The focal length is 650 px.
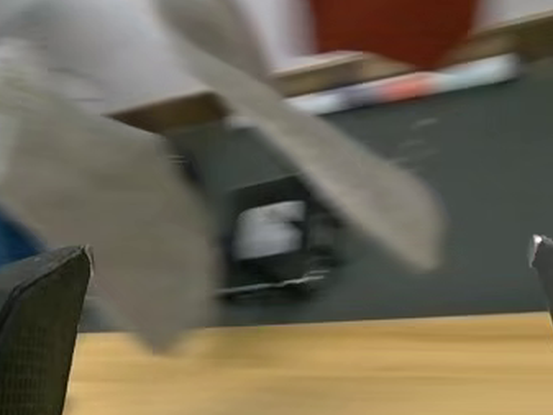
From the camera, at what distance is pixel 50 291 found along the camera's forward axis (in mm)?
83

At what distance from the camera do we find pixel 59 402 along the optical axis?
0.286 feet

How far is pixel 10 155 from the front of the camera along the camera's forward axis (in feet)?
0.882

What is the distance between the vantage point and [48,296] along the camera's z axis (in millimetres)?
83

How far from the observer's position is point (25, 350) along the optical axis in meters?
0.074
